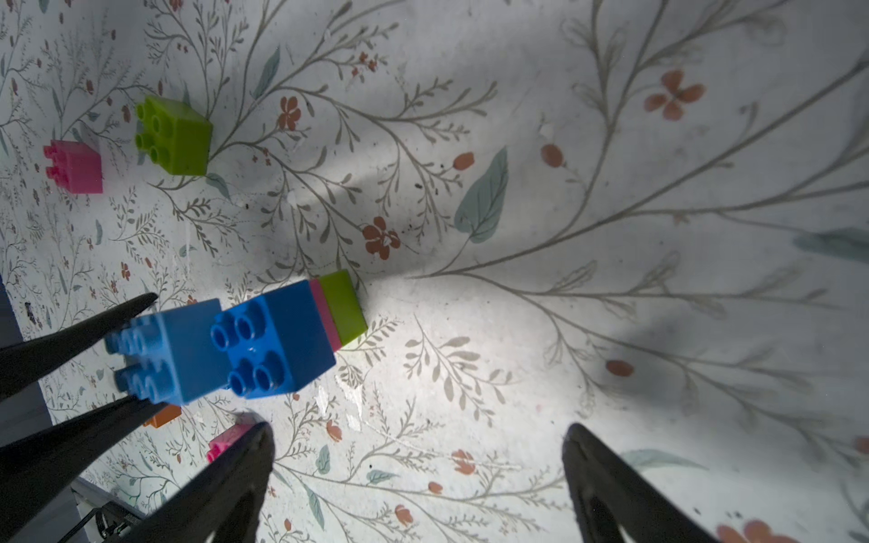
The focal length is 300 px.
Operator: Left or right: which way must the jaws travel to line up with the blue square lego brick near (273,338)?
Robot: left
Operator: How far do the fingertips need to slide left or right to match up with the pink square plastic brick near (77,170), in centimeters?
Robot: 27.8 cm to the left
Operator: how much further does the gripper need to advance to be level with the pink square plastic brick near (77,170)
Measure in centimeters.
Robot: 18.4 cm
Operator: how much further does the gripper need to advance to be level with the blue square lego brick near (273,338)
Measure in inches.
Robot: 0.6 in
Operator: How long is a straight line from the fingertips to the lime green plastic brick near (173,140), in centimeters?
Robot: 19.4 cm
